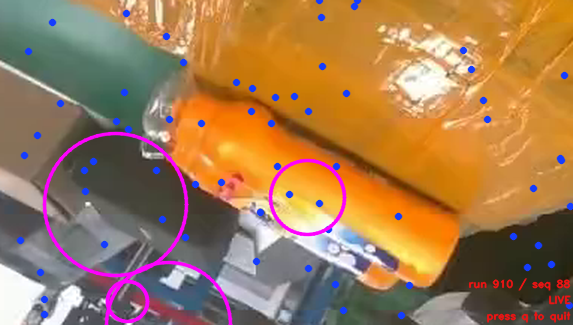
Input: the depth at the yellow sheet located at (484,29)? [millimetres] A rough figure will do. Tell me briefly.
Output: Looks like 344 mm.
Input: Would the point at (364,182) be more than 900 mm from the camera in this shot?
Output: No.
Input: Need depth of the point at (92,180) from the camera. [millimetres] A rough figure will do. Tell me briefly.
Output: 914 mm or so.
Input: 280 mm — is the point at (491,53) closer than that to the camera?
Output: No.
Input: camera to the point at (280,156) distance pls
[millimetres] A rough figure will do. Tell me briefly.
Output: Looks like 568 mm.
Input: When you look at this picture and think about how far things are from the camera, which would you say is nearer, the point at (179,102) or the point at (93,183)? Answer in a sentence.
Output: It looks like the point at (179,102) is nearer.
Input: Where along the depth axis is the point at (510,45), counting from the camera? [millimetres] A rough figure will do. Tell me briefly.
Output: Roughly 347 mm.
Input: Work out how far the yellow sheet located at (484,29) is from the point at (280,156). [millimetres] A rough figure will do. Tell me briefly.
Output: About 259 mm, straight-line.
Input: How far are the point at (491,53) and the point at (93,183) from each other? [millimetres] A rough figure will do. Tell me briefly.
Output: Roughly 675 mm.
